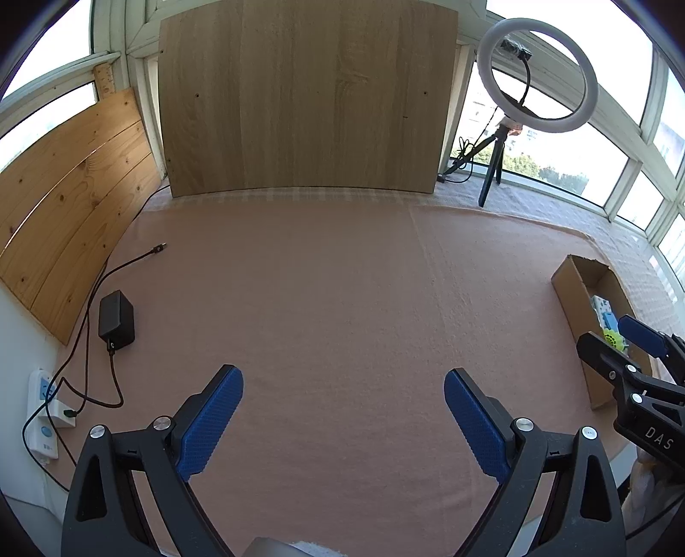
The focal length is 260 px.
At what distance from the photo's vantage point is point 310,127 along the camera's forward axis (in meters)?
0.399

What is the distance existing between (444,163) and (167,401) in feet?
2.264

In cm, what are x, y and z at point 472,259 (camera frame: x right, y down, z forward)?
(20.5, -5.2, 38.6)

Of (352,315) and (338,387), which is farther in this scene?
(352,315)

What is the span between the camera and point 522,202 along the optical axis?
0.552 m

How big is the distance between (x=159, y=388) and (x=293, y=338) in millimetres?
172

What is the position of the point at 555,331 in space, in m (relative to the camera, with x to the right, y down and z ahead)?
(0.327, 0.061, 0.310)

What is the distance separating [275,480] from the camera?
193 mm

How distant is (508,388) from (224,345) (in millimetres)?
338

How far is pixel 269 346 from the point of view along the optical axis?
0.911 ft

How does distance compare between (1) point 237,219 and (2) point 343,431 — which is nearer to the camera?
(2) point 343,431

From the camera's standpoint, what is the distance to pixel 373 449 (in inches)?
8.63

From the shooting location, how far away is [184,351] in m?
0.261

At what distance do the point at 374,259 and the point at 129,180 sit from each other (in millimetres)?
519

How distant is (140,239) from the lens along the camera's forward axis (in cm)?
36.9

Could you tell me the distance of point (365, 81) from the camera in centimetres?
34.5

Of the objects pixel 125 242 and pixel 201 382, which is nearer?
pixel 201 382
